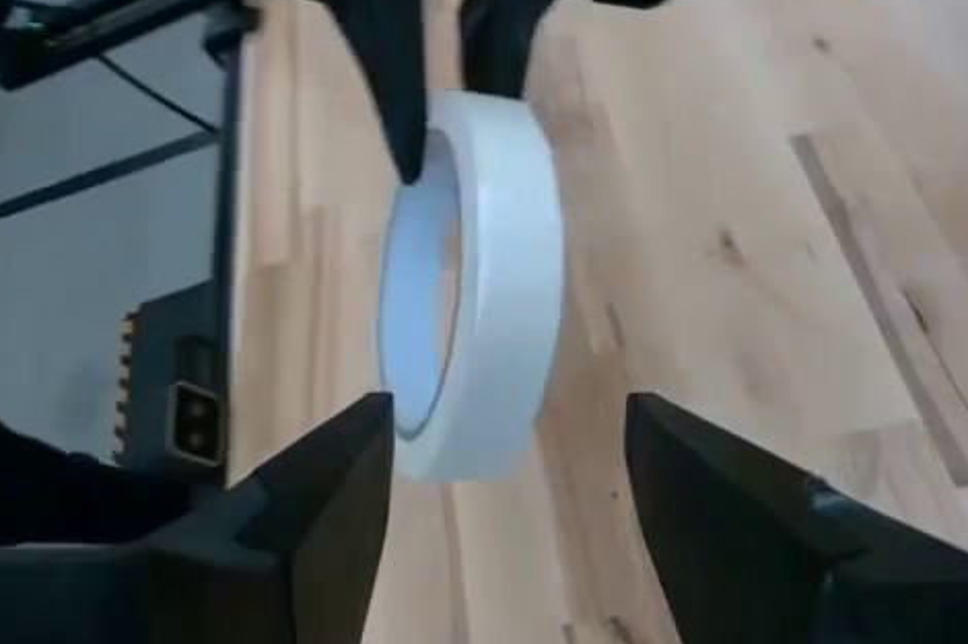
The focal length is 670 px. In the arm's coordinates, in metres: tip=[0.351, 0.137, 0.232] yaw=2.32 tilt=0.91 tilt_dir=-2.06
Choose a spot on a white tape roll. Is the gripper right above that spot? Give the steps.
White tape roll: at (466, 406)
Spot straight below the gripper: (670, 561)
Gap right in the image ≈ -0.019 m
Gap up in the image ≈ 0.012 m
Image right, in the arm's axes = (cos(yaw), sin(yaw)) = (cos(2.32), sin(2.32)) = (-0.681, 0.732)
Image up, in the arm's axes = (-sin(yaw), cos(yaw)) = (-0.732, -0.681)
Move = gap right · image right + gap up · image up = -0.019 · (-0.681, 0.732) + 0.012 · (-0.732, -0.681) = (0.004, -0.022) m
Goal = tip + move = (0.351, 0.137) + (0.004, -0.022) = (0.355, 0.115) m
Length of the move = √(0.004² + (-0.022)²) = 0.022 m
Lined up (within 0.02 m)? 0.022 ≥ 0.02, so no
